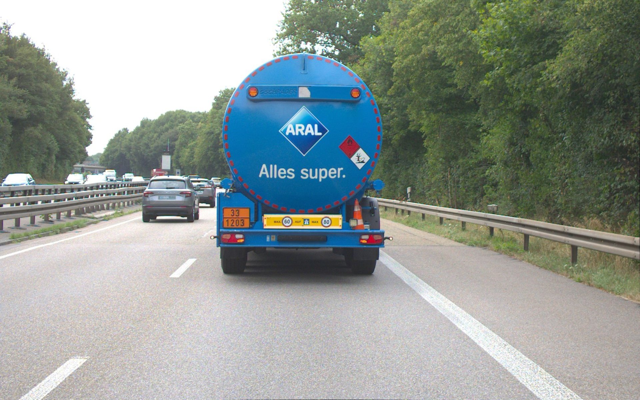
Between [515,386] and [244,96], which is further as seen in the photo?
[244,96]

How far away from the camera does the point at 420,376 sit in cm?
914

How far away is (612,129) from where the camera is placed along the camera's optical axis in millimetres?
27018

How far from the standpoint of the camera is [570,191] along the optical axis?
106ft

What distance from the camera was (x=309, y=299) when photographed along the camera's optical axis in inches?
588

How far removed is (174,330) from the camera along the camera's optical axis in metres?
11.7

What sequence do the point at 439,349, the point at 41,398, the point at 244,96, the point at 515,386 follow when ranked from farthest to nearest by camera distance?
the point at 244,96 → the point at 439,349 → the point at 515,386 → the point at 41,398

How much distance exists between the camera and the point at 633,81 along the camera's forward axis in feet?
76.5

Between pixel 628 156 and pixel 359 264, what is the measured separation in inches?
431

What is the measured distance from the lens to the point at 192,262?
21.0 meters

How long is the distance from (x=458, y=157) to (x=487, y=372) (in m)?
43.9

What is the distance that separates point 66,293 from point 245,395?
767cm

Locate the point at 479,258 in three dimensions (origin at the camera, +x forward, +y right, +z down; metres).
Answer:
(22.58, 3.19, 1.22)

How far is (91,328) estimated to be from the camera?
1180 cm

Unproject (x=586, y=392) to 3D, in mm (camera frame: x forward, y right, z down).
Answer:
(8471, 1996, 1448)

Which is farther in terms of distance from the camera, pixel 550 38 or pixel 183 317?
pixel 550 38

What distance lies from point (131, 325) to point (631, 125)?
17066 mm

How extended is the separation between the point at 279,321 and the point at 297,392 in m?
4.15

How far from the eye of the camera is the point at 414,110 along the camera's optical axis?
5976 cm

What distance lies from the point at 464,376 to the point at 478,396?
2.99 ft

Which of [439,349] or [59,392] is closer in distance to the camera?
[59,392]

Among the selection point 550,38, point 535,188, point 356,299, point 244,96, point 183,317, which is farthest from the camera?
point 535,188

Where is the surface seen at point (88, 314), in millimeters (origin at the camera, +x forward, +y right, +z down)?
(13030, -2614, 1338)
